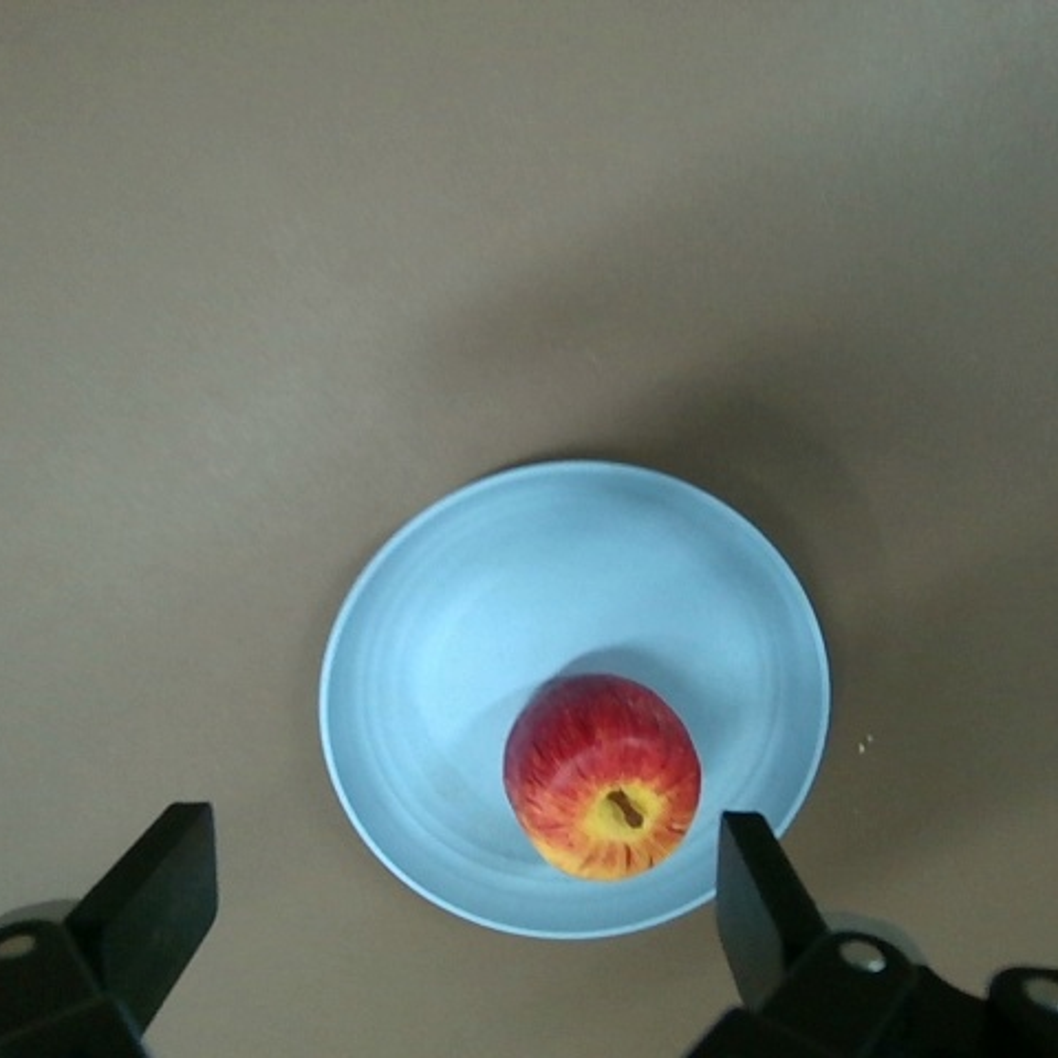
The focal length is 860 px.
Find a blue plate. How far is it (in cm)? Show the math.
Pixel: (547, 571)
Endpoints: (389, 865), (756, 529)
Apparent size = √((756 − 389)² + (865 − 529)²) = 498 px
Physical size ≈ 19.8 cm
Distance = focal length × physical size / apparent size = 860 × 19.8 / 498 = 34.2 cm
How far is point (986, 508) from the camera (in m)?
0.34
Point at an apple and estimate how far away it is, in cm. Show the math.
Pixel: (600, 770)
Endpoints: (554, 679), (648, 867)
Apparent size = √((648 − 554)² + (867 − 679)²) = 210 px
Physical size ≈ 7.5 cm
Distance = focal length × physical size / apparent size = 860 × 7.5 / 210 = 30.7 cm
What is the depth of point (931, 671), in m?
0.36
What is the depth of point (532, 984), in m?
0.39
